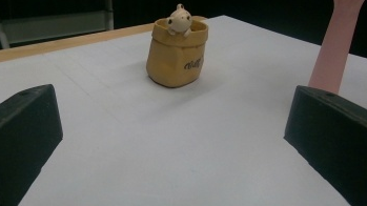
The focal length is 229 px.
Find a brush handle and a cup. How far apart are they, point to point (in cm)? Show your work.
Brush handle: pixel (335, 55), depth ≈ 23.6 cm
Cup: pixel (178, 51), depth ≈ 29.1 cm
Offset across the image ≈ 16.1 cm
Depth offset = 29.1 − 23.6 = 5.5 cm
Distance = √(offset across the image² + depth offset²) = √(16.1² + 5.5²) = 17.0 cm
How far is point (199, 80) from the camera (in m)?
0.350
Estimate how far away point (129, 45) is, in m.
0.437
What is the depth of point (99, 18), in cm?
180.8
